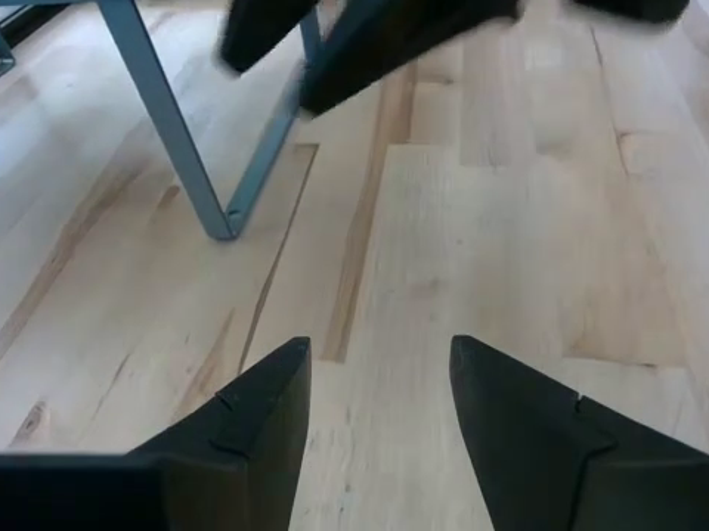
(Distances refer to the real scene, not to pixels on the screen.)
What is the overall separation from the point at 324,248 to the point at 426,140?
10.5cm

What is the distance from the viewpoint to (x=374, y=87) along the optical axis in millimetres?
347

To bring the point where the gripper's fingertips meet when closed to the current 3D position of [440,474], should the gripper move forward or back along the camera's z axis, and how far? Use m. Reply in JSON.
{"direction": "forward", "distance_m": 0.060}

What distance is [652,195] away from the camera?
0.822 feet

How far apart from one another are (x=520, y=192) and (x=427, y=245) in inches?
2.50

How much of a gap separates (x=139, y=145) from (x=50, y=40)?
261 millimetres

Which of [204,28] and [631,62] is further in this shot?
[204,28]

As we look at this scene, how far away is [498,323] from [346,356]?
6.7cm

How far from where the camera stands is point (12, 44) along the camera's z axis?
0.471 metres

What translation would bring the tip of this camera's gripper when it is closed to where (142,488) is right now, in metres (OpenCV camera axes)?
(-0.022, -0.004, -0.076)

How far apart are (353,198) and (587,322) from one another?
0.441 ft

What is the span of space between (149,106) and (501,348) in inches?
6.93

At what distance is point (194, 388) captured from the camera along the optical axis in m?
0.201

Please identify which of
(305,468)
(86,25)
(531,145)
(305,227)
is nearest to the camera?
(305,468)

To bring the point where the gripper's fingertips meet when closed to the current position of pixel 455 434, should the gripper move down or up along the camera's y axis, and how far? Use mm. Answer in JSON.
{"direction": "down", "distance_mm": 43}

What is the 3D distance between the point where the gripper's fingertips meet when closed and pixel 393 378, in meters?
0.091

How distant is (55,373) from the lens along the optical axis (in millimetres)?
212

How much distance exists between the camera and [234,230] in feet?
0.849

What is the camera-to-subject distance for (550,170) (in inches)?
10.64

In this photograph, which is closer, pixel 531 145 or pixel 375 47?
pixel 375 47

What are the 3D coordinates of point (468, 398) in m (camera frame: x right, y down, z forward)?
(0.022, 0.026, 0.094)

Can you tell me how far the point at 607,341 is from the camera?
198 millimetres

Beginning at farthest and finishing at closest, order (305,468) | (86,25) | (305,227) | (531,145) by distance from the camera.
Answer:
(86,25), (531,145), (305,227), (305,468)

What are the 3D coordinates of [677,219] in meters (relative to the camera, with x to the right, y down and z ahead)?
(0.158, -0.023, 0.238)

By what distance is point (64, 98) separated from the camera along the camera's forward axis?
390 millimetres

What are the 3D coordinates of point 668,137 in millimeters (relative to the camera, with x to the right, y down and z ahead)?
(180, -73, 279)

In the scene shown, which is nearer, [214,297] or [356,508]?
[356,508]
